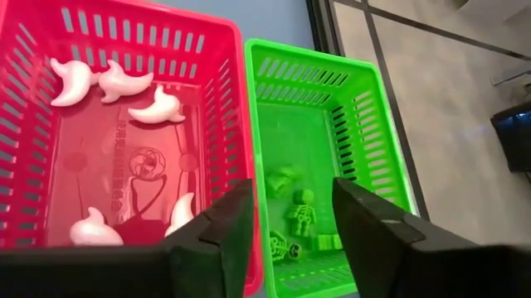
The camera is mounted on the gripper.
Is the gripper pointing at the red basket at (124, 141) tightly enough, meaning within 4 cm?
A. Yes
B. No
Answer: B.
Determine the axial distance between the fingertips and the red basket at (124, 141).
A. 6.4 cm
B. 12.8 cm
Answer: A.
